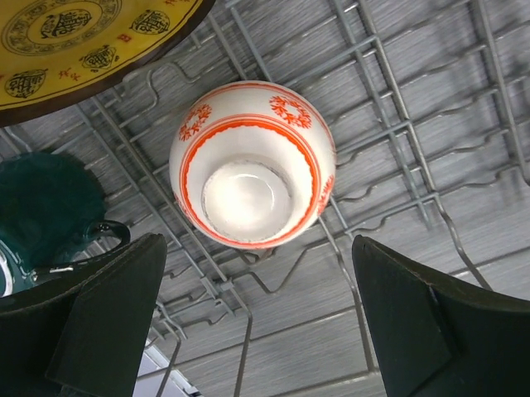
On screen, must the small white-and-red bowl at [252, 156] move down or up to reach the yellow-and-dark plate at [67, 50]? up
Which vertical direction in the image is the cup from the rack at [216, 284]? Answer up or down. up
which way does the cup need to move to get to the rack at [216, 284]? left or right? right
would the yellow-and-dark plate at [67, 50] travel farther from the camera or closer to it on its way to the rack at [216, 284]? farther
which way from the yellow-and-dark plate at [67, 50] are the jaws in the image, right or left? right
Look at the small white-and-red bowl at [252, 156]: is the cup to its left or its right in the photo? left
